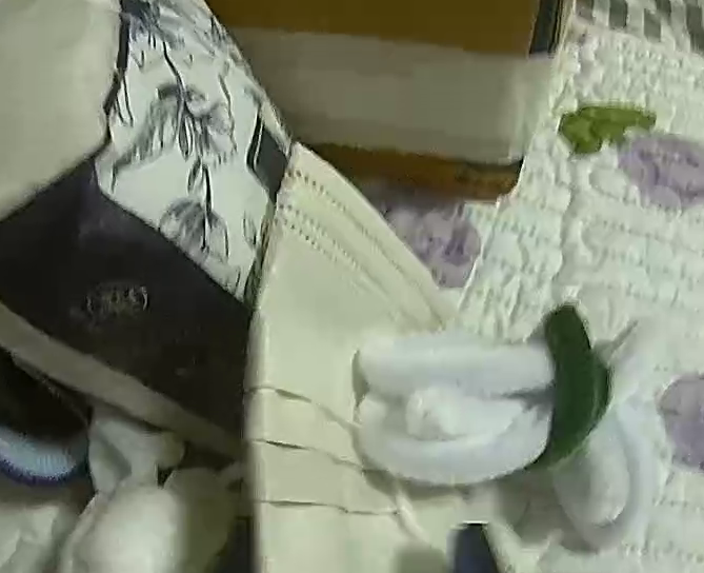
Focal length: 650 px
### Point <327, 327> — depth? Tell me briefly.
The distance from the camera to point <327, 327> is 0.13 m.

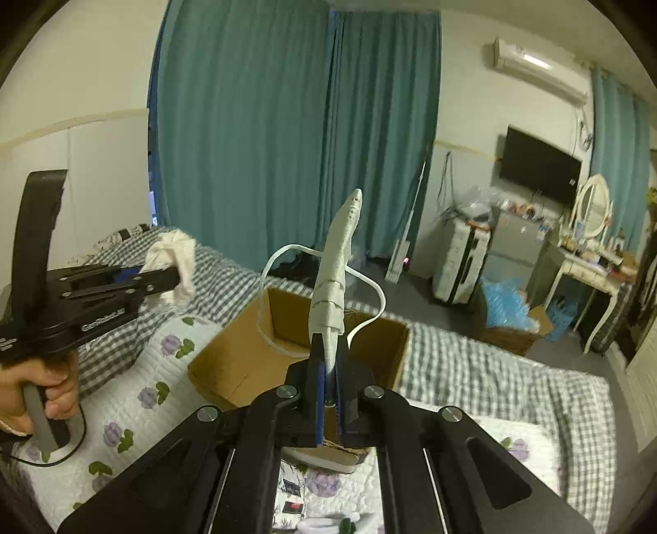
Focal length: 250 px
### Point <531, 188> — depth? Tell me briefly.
The distance from the camera to point <531, 188> is 1.39 m.

